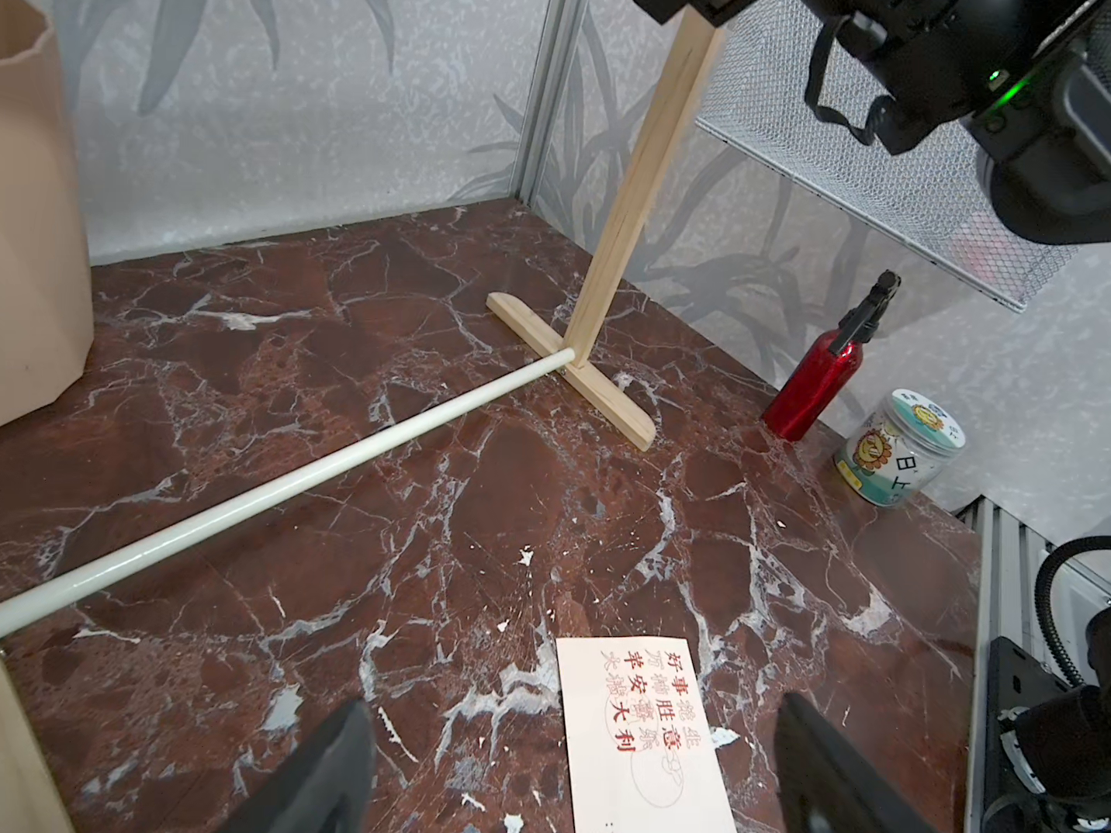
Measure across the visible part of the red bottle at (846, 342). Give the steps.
Physical size ≈ 18.7 cm
Edges: (773, 432), (899, 278)
Apparent size = √((899 − 773)² + (432 − 278)²) = 199 px
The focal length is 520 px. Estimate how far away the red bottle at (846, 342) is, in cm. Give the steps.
Depth = focal length × physical size / apparent size = 520 × 18.7 / 199 = 48.9 cm
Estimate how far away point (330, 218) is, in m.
0.59
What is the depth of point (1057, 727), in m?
0.34
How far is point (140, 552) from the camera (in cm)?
26.5
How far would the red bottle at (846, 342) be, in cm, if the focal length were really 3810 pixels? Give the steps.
Depth = focal length × physical size / apparent size = 3810 × 18.7 / 199 = 358.0 cm
